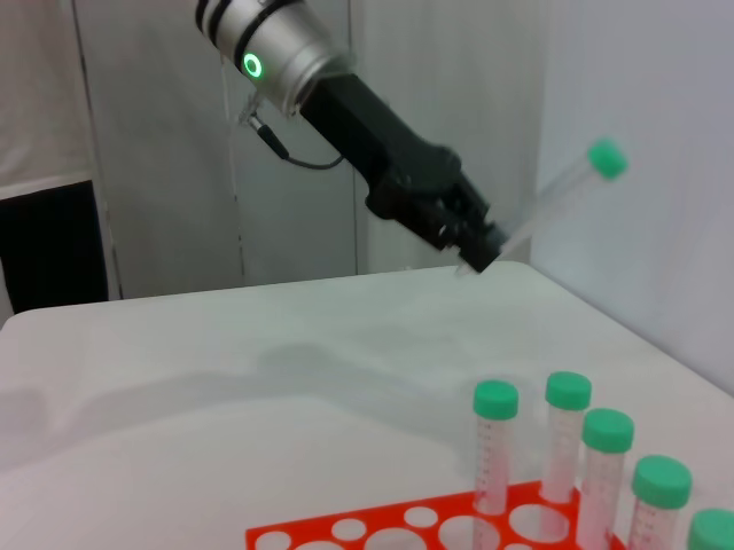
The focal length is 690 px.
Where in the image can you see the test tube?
[551, 197]

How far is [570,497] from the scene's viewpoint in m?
0.339
